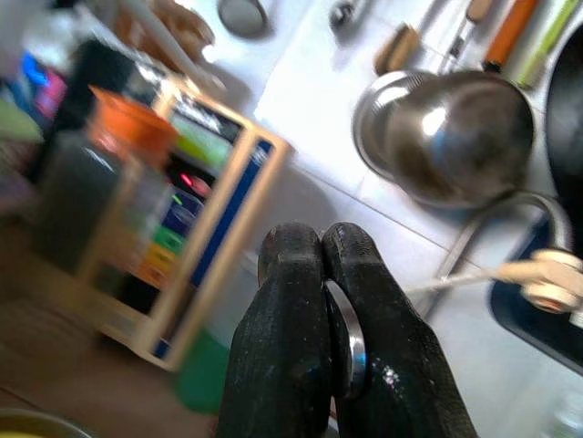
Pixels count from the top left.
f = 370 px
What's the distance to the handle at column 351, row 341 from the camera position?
6 cm

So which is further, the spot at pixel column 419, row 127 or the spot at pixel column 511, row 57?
The spot at pixel column 511, row 57

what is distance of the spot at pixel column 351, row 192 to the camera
54 cm

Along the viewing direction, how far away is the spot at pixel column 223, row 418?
6 cm

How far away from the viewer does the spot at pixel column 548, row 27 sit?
52 cm

